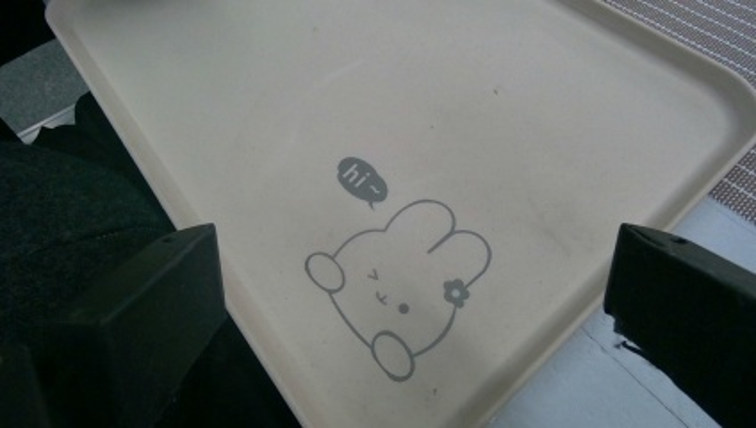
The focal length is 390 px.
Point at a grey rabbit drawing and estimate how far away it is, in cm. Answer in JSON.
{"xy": [402, 286], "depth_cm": 17.1}
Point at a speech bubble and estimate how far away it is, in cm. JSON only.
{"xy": [362, 181], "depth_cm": 19.7}
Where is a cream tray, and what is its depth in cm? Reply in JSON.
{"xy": [535, 134], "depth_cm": 20.3}
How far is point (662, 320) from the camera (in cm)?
7.7
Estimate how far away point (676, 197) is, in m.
0.180
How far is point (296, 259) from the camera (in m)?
0.180
